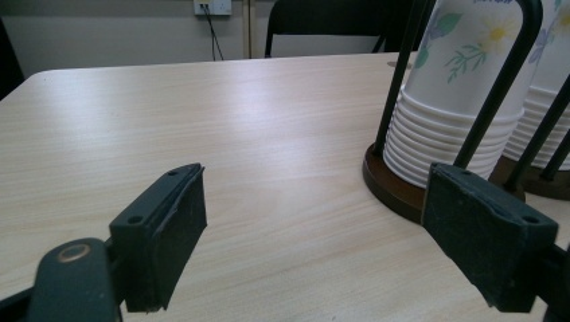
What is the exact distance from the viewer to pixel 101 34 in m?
1.253

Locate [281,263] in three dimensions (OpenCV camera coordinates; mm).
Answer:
(-2, 55, 155)

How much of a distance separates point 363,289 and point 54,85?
0.424m

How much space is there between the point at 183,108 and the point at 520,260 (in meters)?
0.313

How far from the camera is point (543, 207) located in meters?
0.201

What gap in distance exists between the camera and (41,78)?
0.379 metres

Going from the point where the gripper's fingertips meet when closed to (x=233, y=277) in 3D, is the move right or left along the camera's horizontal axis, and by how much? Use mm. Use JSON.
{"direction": "left", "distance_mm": 36}

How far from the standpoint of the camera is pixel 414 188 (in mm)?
193

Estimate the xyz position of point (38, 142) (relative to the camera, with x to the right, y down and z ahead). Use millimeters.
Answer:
(-212, -16, 248)

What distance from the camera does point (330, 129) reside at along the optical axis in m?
0.287

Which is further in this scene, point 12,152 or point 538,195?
point 12,152

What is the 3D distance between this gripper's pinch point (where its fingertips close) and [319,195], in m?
0.092

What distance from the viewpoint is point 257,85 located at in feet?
1.270

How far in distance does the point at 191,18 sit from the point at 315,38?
60.8cm

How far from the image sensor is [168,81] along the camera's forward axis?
0.387 m

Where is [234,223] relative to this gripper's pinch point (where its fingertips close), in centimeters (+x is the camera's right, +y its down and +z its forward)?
(-4.0, 3.1, 6.5)

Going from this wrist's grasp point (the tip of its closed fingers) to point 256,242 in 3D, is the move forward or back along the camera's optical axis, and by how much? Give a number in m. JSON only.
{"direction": "forward", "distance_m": 0.053}

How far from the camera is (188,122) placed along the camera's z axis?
288mm

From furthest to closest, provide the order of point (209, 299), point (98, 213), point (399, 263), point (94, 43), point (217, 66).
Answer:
point (94, 43), point (217, 66), point (98, 213), point (399, 263), point (209, 299)

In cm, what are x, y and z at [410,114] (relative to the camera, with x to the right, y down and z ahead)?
(7.8, -2.9, 18.1)

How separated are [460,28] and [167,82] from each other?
1.118ft

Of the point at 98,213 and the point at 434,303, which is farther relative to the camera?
the point at 98,213

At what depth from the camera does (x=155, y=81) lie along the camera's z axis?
1.262ft

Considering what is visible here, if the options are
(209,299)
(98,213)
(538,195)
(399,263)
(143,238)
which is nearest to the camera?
(143,238)

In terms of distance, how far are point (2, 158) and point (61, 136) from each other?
0.043m

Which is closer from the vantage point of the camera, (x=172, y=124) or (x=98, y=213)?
(x=98, y=213)

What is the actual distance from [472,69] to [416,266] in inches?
4.29
